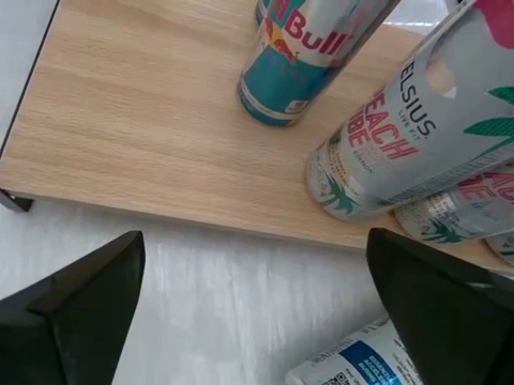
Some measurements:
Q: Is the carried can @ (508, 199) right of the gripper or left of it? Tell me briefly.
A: For the carried can @ (508, 199), it's right.
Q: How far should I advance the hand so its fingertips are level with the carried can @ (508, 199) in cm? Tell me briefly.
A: Around 5 cm to go.
